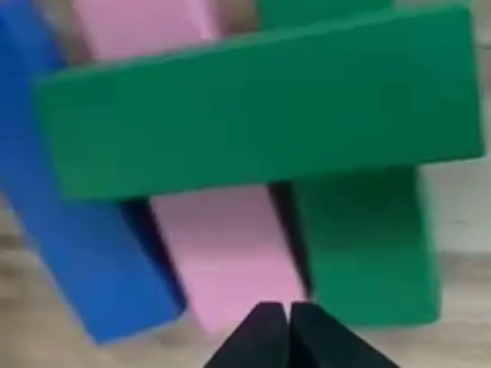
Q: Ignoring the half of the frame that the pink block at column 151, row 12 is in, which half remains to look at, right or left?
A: Right.
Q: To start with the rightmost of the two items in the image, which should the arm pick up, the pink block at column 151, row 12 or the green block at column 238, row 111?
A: The green block.
